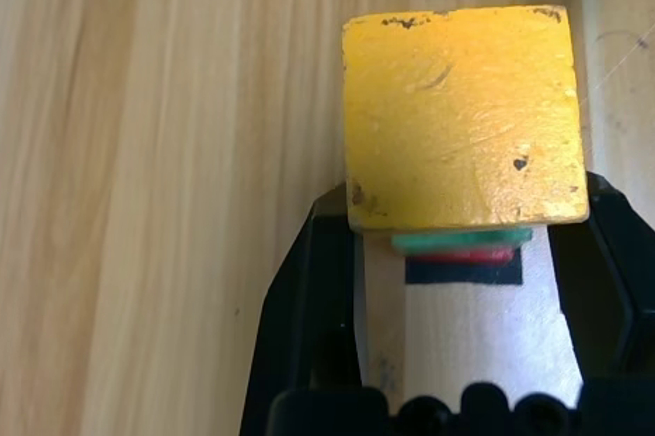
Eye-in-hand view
the yellow block width estimate (millimeters)	40
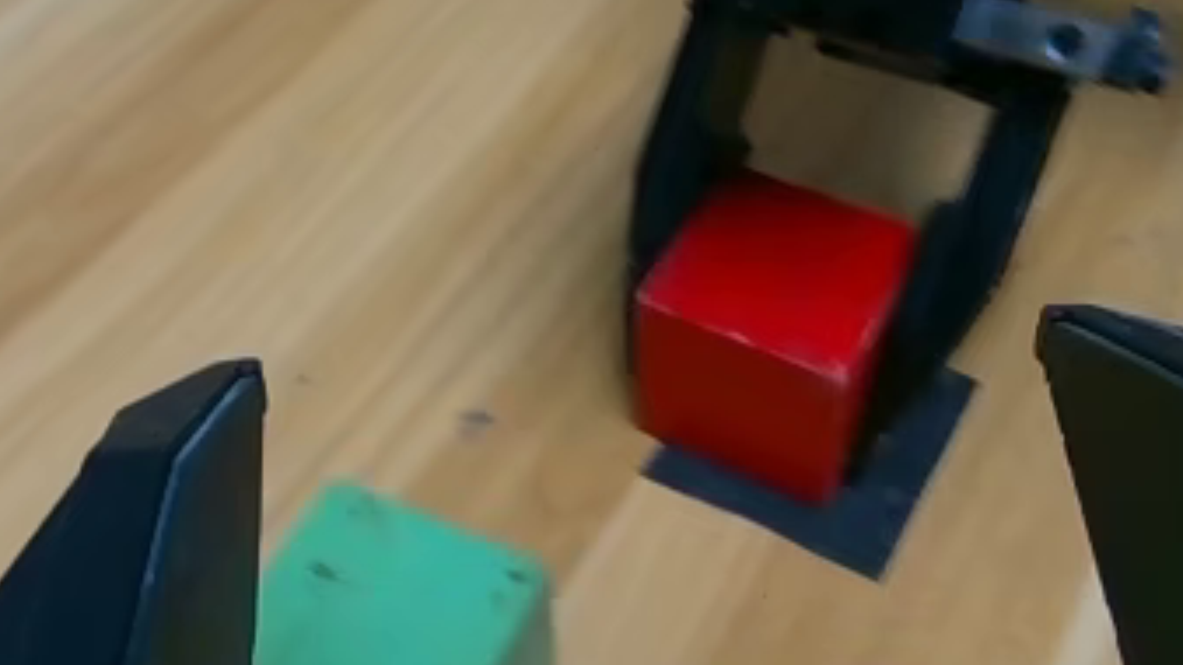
the red block at x=761, y=316 width estimate (millimeters)	43
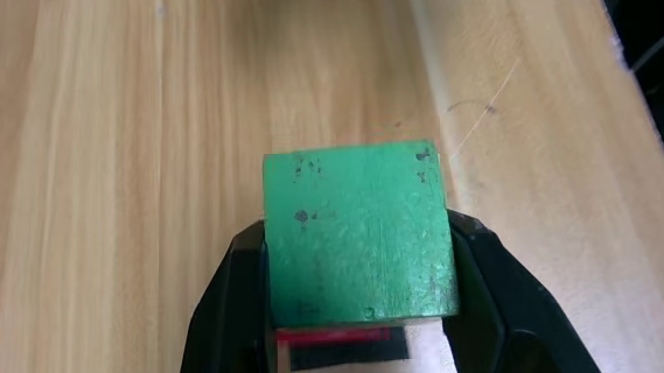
the green block width estimate (millimeters)	40
